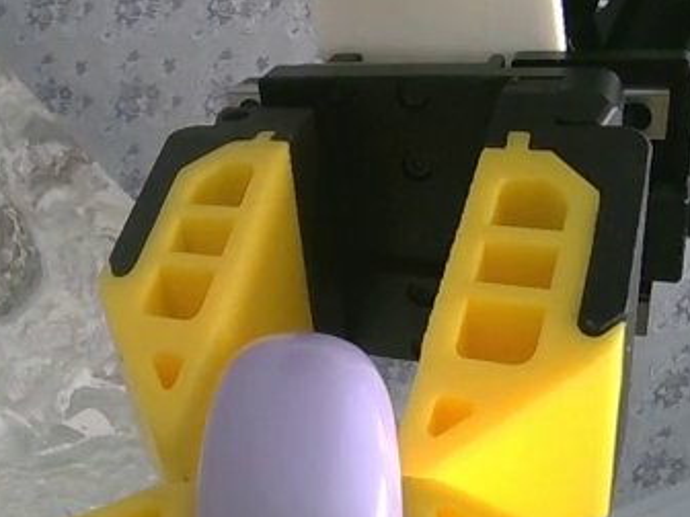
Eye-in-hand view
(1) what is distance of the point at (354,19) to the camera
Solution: About 17.0 cm.
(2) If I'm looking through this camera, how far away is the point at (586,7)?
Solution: About 22.0 cm.
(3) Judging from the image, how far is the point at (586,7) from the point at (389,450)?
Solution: About 17.6 cm.
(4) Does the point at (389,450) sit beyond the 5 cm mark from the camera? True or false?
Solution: True.
